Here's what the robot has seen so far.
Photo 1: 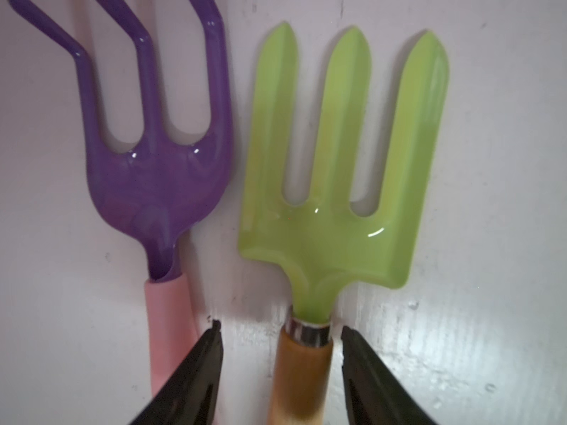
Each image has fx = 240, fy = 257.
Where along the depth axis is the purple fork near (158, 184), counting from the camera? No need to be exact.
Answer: around 10 cm
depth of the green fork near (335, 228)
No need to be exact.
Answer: around 9 cm
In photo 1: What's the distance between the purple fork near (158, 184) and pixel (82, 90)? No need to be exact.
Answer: around 5 cm
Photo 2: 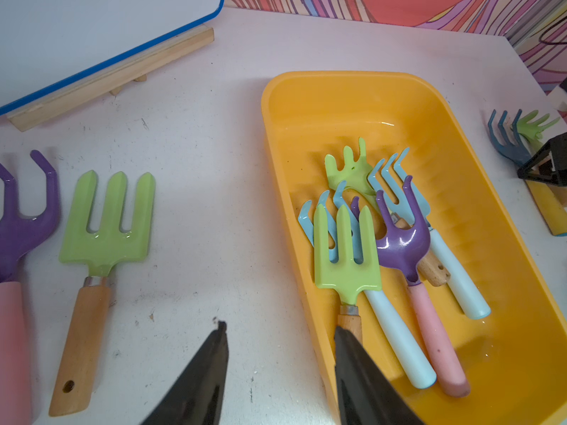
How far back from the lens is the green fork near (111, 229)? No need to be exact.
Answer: around 22 cm
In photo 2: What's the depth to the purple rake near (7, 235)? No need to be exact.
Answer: around 20 cm
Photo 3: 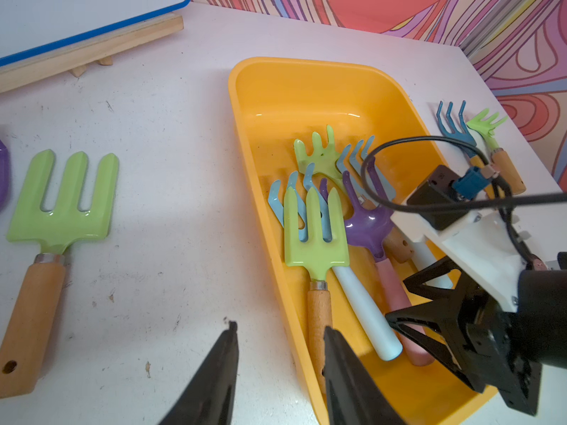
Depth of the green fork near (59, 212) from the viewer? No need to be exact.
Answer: around 20 cm
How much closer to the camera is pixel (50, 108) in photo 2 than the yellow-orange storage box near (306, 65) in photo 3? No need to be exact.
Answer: 7 cm
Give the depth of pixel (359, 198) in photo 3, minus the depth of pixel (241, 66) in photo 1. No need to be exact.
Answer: 20 cm
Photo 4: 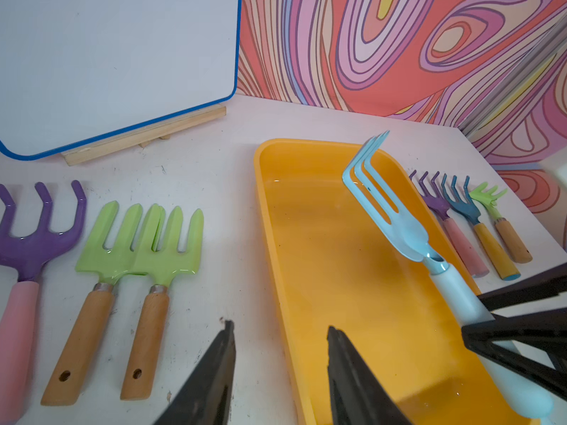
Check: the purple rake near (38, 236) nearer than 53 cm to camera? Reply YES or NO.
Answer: YES
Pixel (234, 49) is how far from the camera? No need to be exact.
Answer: around 35 cm
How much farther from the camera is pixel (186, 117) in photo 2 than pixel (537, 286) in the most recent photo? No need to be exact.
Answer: 12 cm
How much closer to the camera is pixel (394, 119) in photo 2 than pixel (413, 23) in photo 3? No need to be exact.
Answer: 22 cm
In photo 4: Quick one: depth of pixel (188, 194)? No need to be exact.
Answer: around 33 cm
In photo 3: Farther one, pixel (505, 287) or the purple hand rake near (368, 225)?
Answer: the purple hand rake near (368, 225)
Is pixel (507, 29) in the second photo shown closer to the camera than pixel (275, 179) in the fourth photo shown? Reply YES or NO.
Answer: NO
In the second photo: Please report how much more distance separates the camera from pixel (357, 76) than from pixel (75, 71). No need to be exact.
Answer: around 6 cm
